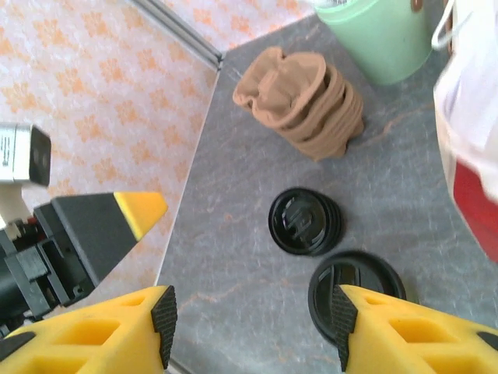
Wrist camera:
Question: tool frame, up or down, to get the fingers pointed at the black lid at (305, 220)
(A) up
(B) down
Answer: B

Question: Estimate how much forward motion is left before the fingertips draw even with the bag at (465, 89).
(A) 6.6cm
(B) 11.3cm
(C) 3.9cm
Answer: A

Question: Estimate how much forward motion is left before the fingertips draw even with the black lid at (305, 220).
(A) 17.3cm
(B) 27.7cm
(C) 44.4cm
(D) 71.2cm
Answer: B

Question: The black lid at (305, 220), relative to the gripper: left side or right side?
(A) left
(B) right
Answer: B

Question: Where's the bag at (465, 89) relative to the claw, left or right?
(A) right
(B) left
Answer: A

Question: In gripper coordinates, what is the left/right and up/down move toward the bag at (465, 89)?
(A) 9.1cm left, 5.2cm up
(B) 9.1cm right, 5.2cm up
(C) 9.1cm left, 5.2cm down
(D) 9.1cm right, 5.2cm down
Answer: B

